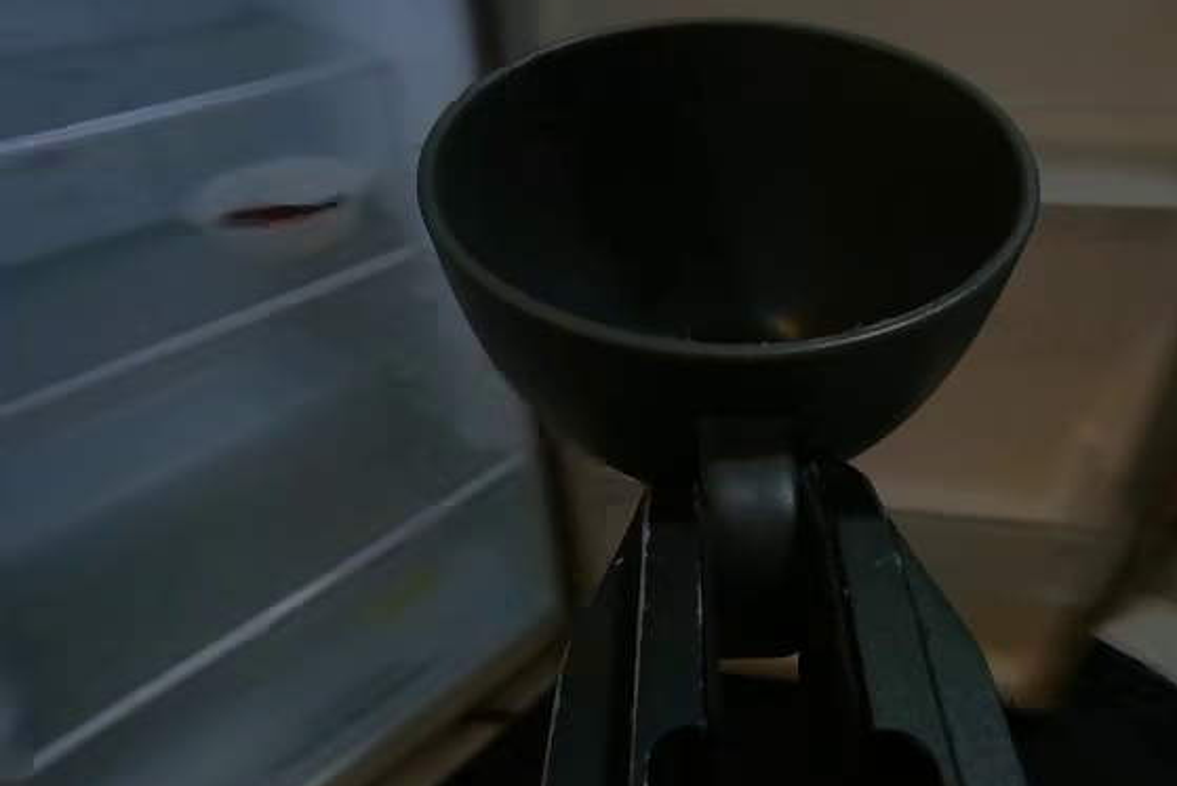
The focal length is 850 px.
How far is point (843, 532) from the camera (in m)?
0.085
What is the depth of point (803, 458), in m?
0.097
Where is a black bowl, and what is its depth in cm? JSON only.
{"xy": [695, 220], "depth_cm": 17.2}
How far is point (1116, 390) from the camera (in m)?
0.538
